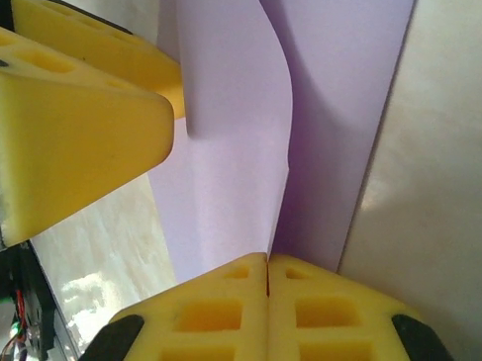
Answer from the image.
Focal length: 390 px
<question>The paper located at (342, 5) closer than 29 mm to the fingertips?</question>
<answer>no</answer>
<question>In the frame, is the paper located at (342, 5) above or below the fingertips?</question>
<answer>above</answer>
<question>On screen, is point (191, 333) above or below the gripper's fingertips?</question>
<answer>below</answer>
